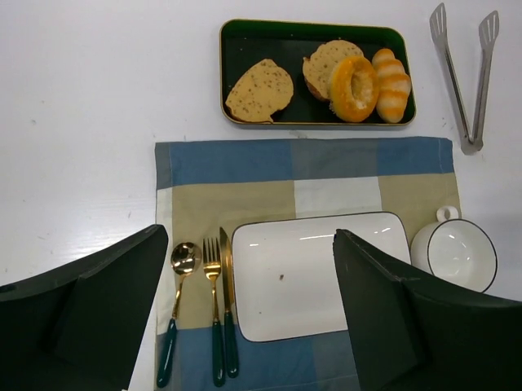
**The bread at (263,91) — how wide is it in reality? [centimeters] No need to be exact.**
7 centimeters

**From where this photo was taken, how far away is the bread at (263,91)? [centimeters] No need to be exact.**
48 centimeters

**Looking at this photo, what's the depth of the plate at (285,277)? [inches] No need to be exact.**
18 inches

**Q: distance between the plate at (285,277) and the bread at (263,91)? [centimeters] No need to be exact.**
27 centimeters

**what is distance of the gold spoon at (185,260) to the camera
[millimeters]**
424 millimeters

